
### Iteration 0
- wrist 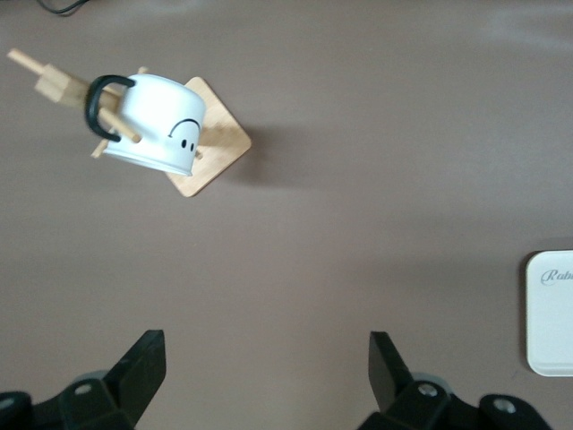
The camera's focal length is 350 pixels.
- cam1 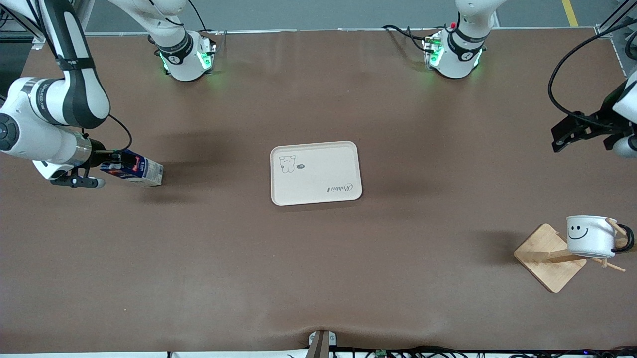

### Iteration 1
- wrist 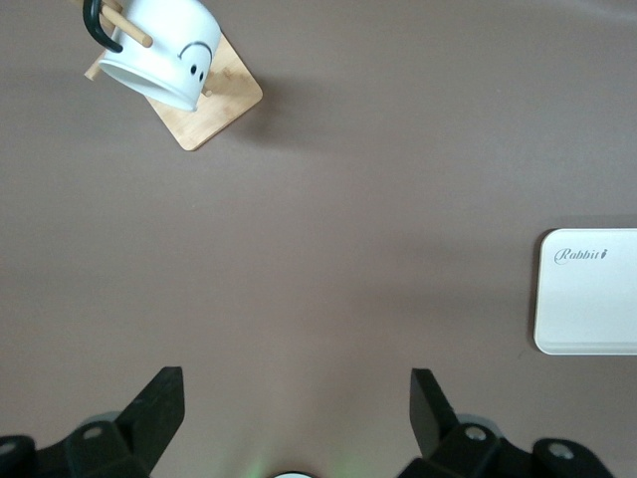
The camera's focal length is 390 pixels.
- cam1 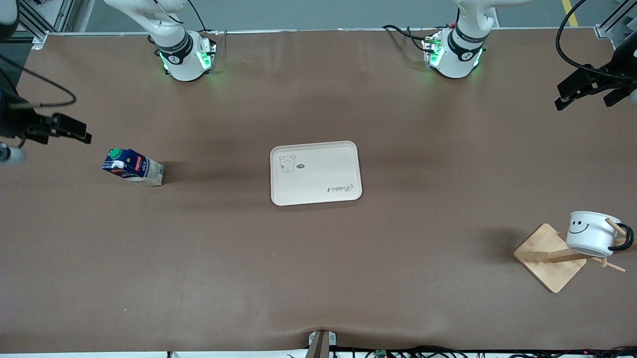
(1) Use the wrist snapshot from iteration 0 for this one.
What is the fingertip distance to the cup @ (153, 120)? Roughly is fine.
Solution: The gap is 0.27 metres.
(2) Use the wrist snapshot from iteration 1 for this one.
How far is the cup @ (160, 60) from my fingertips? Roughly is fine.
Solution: Estimated at 0.32 metres.
